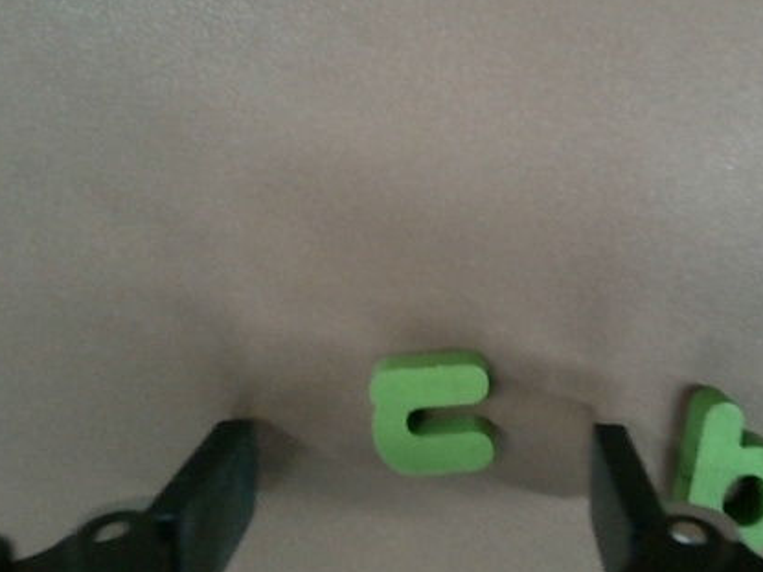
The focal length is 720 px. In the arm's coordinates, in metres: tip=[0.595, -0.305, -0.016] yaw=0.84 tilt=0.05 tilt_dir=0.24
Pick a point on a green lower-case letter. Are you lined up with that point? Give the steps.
Green lower-case letter: at (432, 381)
Going straight down, the gripper lands at: (420, 475)
Offset right in the image ≈ 0.004 m
Offset up in the image ≈ 0.029 m
Image right, in the arm's axes = (cos(yaw), sin(yaw)) = (cos(0.84), sin(0.84)) = (0.667, 0.745)
Image up, in the arm's axes = (-sin(yaw), cos(yaw)) = (-0.745, 0.667)
Move = offset right × image right + offset up × image up = 0.004 × (0.667, 0.745) + 0.029 × (-0.745, 0.667) = (-0.019, 0.022) m
New position = tip + move = (0.595, -0.305) + (-0.019, 0.022) = (0.576, -0.283) m
Distance to move = √((-0.019)² + 0.022²) = 0.029 m
Lined up (within 0.02 m)? 0.029 ≥ 0.02, so no
